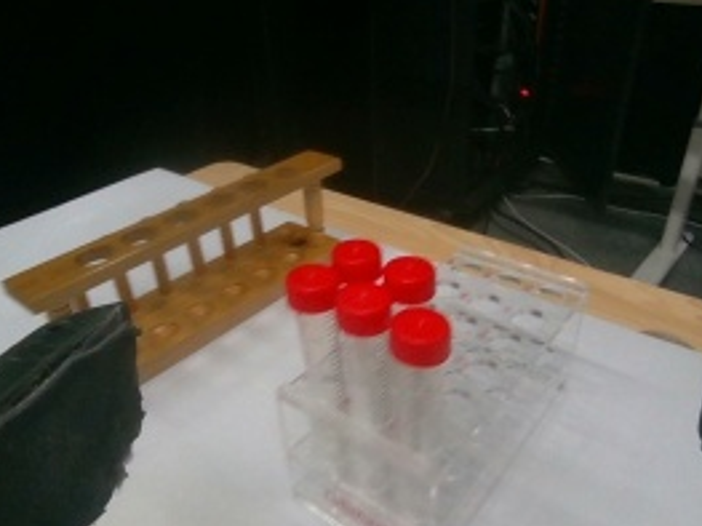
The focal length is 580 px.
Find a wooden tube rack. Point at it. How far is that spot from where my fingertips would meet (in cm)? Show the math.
Where the fingertips would meet: pixel (405, 326), depth ~ 11.2 cm
Wooden tube rack: pixel (201, 300), depth ~ 41.2 cm
Forward = object depth - fingertip depth = 41.2 - 11.2 = 30.0 cm
Right of the fingertips ~ -12.1 cm
Down from the fingertips ~ -0.1 cm
Straight-line distance = sqrt(forward**2 + right**2 + down**2) = sqrt(30.0**2 + (-12.1)**2 + (-0.1)**2) = 32.3 cm
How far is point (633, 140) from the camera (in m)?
2.046
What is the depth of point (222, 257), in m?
0.461
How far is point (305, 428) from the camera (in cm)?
25.5
